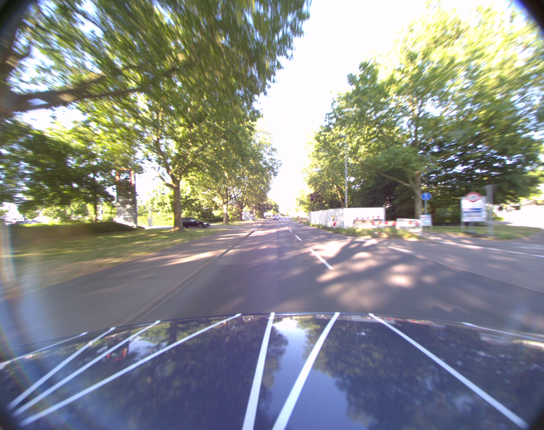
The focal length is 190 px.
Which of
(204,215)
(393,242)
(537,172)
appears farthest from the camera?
(204,215)

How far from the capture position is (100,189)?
1671 centimetres

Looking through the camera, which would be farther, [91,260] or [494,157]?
[494,157]

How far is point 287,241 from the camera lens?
1141cm

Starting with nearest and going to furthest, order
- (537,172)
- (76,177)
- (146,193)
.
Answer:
(76,177) < (537,172) < (146,193)

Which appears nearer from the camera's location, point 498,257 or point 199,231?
point 498,257

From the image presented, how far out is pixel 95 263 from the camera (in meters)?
6.60

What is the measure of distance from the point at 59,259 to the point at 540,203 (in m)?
50.4

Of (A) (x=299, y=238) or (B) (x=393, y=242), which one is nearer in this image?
(B) (x=393, y=242)

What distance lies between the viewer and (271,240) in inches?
512

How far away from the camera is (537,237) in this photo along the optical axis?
11221 mm

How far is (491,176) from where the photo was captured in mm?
18121

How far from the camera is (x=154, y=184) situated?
5987cm

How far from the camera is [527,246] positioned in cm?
848

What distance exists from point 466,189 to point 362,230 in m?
11.3

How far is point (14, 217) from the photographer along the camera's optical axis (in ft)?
42.3

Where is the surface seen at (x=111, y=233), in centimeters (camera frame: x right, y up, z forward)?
(-1609, -167, 1908)

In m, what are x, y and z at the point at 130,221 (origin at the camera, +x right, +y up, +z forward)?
(-17.24, -0.55, 23.08)

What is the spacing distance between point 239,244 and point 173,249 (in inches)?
148

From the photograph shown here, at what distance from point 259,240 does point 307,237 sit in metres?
3.41

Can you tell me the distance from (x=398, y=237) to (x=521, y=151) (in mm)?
13922

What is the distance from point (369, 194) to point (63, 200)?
36.1 meters

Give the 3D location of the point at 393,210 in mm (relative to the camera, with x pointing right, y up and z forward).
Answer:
(16300, 834, 25899)
